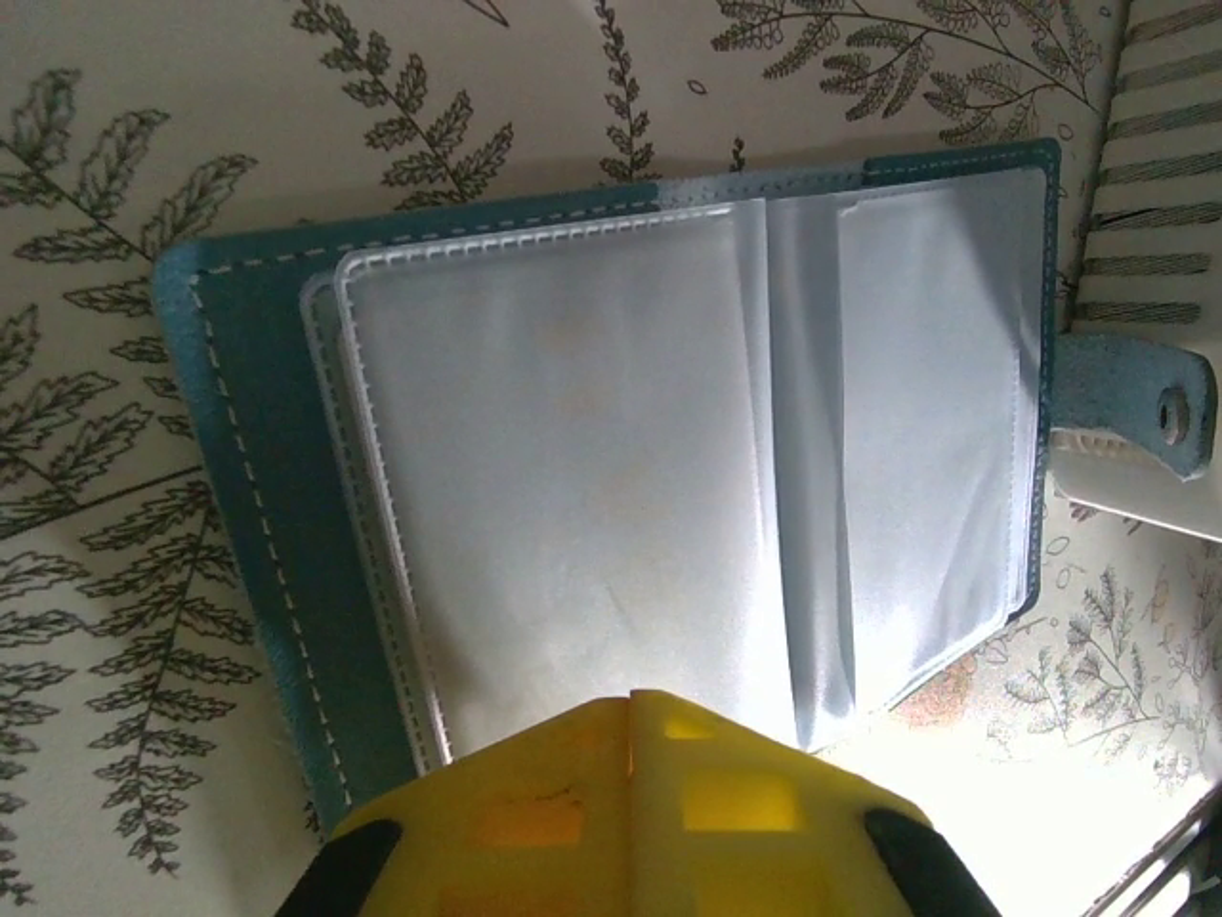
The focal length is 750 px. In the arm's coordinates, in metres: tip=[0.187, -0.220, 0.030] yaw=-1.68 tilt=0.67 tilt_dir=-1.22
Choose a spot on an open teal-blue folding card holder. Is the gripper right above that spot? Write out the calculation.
Open teal-blue folding card holder: at (575, 438)
Going straight down, the gripper lands at: (561, 681)
Offset right in the image ≈ -0.003 m
Offset up in the image ≈ 0.038 m
Image right, in the arm's axes = (cos(yaw), sin(yaw)) = (cos(-1.68), sin(-1.68)) = (-0.109, -0.994)
Image up, in the arm's axes = (-sin(yaw), cos(yaw)) = (0.994, -0.109)
Move = offset right × image right + offset up × image up = -0.003 × (-0.109, -0.994) + 0.038 × (0.994, -0.109) = (0.038, -0.001) m
New position = tip + move = (0.187, -0.220) + (0.038, -0.001) = (0.225, -0.221) m
Length of the move = √(0.038² + (-0.001)²) = 0.038 m
Lined up (within 0.02 m)? 0.038 ≥ 0.02, so no
